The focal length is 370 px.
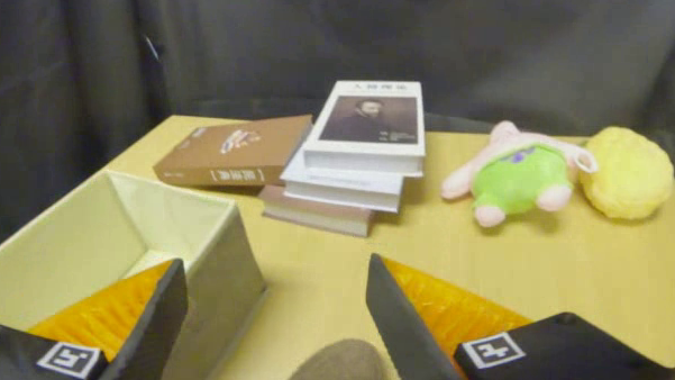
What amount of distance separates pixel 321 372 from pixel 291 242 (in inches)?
8.72

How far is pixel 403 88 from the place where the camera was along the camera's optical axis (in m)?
0.675

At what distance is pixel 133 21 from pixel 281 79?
46.7 centimetres

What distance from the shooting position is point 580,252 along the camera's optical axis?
0.421 meters

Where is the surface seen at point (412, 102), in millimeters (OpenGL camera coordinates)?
(133, 167, -613)

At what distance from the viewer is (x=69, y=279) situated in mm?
343

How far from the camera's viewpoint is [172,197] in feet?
1.147

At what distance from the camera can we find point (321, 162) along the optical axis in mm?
511

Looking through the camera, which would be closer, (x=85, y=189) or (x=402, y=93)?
(x=85, y=189)

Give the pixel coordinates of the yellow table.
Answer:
[596, 277]

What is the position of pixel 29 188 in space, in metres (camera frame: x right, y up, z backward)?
(-0.668, -0.035, -0.611)

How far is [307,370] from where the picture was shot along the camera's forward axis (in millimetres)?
341

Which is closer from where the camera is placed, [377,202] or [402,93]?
[377,202]

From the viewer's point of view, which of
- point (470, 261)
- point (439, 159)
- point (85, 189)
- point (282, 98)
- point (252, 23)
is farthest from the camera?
point (282, 98)

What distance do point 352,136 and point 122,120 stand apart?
2.291ft

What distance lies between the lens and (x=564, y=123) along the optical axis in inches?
29.38

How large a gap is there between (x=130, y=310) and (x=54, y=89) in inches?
32.92

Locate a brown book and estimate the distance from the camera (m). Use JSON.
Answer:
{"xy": [233, 152], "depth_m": 0.590}

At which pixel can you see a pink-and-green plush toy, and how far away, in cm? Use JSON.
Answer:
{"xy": [519, 172], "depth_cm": 44.6}

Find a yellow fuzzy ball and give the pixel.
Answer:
[628, 174]

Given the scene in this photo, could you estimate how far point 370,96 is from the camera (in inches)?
25.72
